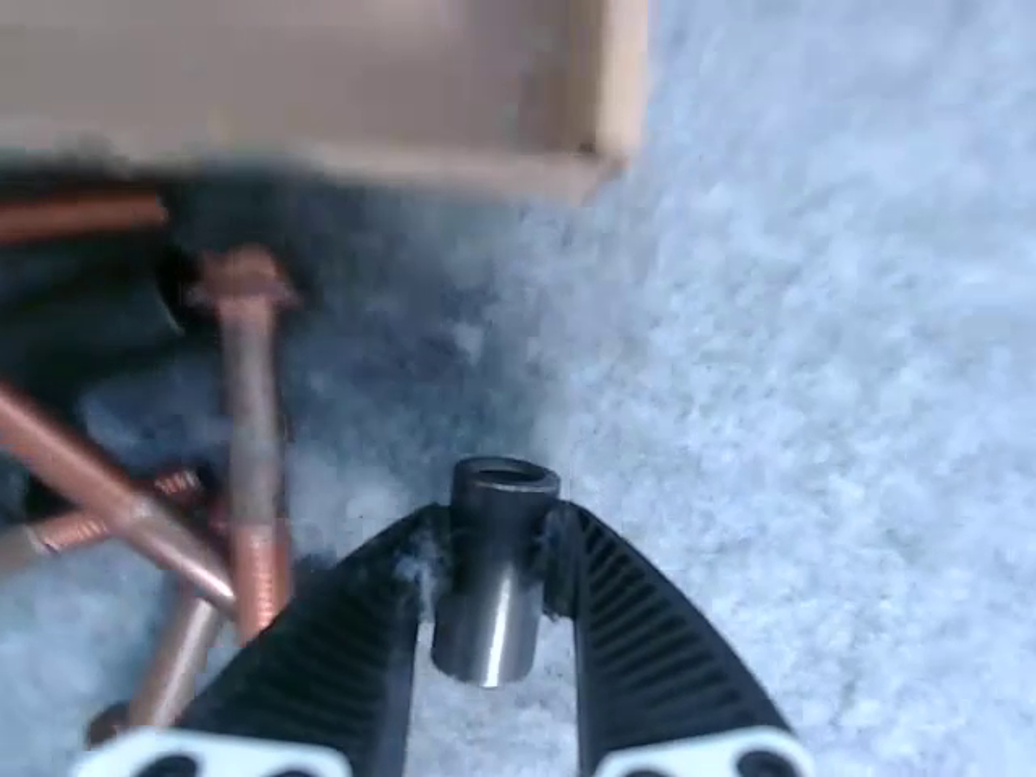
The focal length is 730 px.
<question>Do you know how wide the black sleeve is? Use centimetres. Just the number.</question>
<answer>1.5</answer>
<question>How long is the black sleeve in actual size? Use centimetres. Just the number.</question>
<answer>3.6</answer>
<question>In this picture, how far from the camera is the black sleeve? Use centimetres. Just the number.</question>
<answer>11.5</answer>
